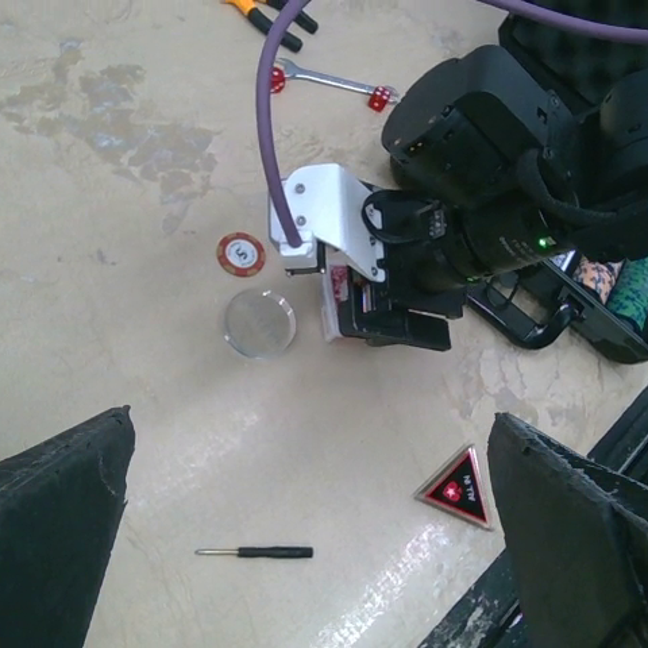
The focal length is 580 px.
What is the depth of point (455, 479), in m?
0.468
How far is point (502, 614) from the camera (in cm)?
44.5
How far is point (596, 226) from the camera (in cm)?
26.9
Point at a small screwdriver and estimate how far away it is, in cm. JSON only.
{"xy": [247, 552], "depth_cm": 39.3}
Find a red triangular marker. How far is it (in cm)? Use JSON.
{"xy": [450, 492], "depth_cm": 46.2}
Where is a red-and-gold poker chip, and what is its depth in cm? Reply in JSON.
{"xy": [239, 249], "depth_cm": 48.0}
